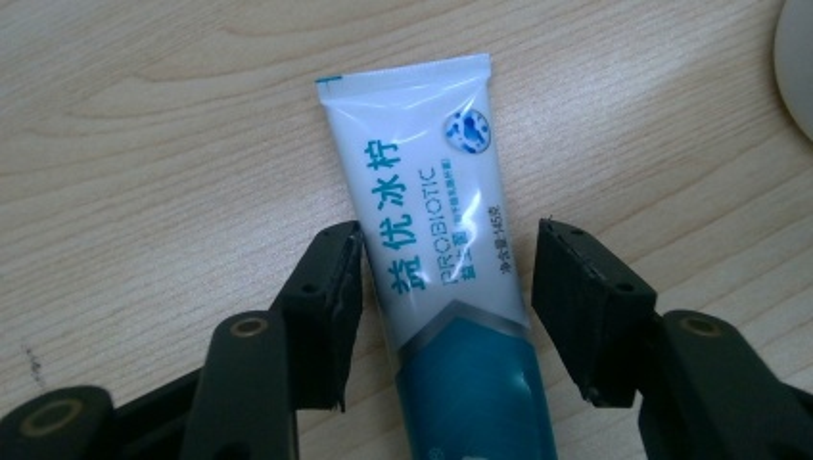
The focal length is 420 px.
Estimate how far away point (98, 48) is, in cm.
12.4
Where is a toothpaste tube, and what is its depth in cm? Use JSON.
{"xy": [407, 112], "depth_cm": 9.0}
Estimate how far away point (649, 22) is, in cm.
11.5
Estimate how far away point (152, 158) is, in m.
0.121
